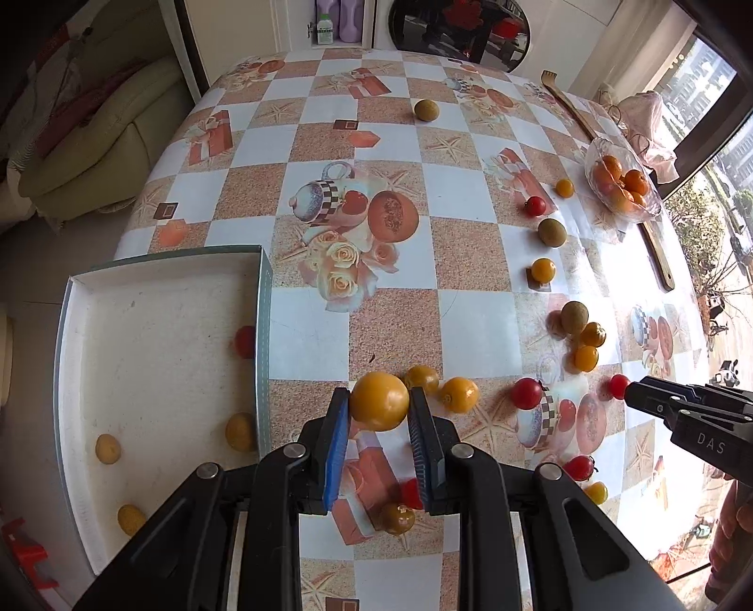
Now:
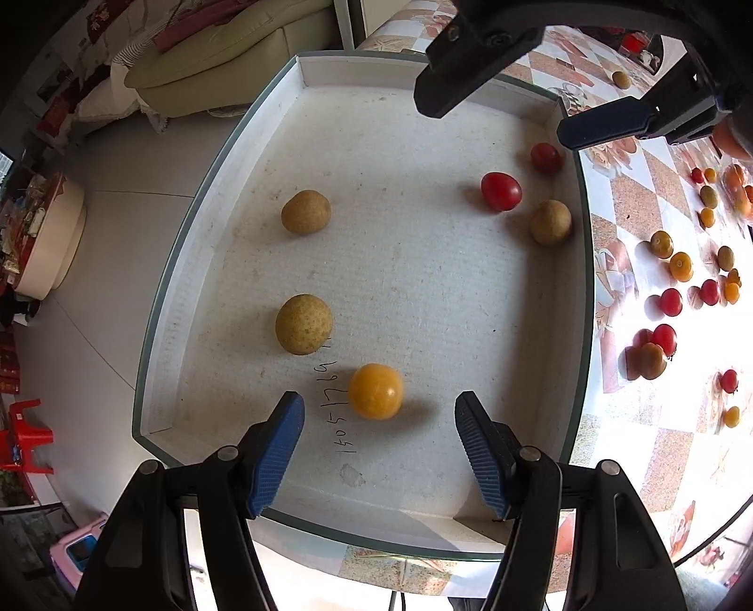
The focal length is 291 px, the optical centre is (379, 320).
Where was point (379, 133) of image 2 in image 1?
[131, 355]
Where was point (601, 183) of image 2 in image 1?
[335, 327]
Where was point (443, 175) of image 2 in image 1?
[171, 394]
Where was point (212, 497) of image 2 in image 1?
on the gripper
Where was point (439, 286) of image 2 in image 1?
hidden
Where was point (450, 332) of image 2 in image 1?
hidden
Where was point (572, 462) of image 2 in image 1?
[335, 588]
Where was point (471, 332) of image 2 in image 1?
hidden
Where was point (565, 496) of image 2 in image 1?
on the gripper
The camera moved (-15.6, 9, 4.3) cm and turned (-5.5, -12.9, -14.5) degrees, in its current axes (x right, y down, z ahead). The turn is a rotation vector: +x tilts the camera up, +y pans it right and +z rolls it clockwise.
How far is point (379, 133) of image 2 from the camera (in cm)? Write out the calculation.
In image 1: (131, 355)
Lens distortion: too large to triangulate
Depth ≈ 16.7 cm
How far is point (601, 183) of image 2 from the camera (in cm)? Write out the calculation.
In image 1: (335, 327)
Lens distortion: too large to triangulate
Depth ≈ 15.7 cm
